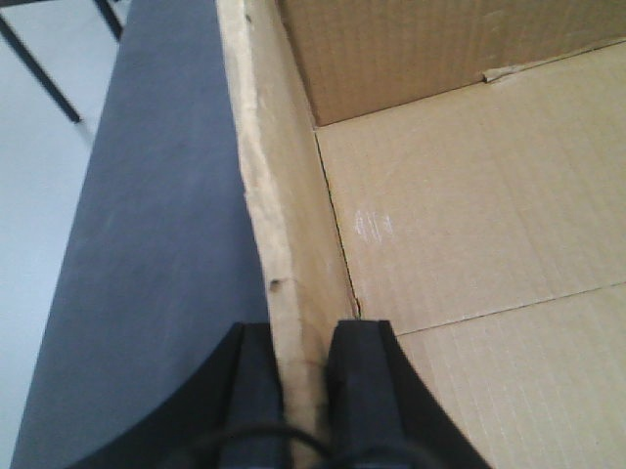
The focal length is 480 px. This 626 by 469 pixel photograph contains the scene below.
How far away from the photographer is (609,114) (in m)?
0.310

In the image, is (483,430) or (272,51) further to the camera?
(483,430)

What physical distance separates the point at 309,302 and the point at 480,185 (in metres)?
0.232

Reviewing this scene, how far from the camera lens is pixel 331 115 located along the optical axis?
0.340m

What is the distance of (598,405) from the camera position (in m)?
0.244

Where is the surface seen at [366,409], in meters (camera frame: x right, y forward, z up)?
(0.010, 0.075, -0.030)

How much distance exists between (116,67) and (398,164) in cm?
51.4

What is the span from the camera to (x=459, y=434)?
7.1 centimetres

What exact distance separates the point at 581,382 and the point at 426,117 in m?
0.183

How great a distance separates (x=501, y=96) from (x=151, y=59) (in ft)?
1.648

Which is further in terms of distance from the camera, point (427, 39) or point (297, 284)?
point (427, 39)

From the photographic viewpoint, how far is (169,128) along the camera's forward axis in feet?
1.899

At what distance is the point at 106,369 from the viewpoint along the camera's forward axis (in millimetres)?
444

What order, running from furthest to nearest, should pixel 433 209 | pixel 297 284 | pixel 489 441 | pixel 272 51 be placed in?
pixel 433 209
pixel 489 441
pixel 272 51
pixel 297 284

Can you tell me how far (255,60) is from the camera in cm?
13.2

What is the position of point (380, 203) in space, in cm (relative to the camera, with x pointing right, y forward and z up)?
(5.2, 31.3, 0.6)

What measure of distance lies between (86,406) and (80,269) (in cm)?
14.9

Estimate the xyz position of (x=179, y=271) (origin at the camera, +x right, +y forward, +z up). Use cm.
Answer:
(-11.9, 47.4, -5.7)

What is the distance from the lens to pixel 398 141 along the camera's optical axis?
32.9cm

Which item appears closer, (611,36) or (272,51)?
(272,51)

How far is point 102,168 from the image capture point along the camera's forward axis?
1.943 feet

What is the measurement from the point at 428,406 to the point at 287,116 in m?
0.121

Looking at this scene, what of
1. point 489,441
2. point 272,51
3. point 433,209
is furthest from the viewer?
point 433,209
